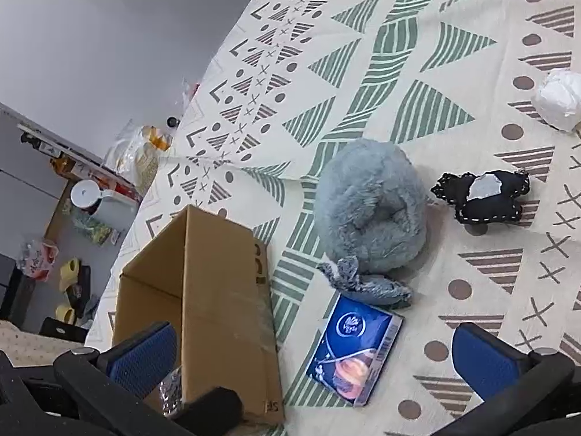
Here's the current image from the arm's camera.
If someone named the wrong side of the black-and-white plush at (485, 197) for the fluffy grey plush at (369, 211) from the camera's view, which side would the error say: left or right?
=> right
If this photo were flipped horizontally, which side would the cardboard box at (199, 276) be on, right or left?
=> right
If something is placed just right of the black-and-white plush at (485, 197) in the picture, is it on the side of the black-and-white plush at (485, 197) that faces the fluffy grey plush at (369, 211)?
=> no
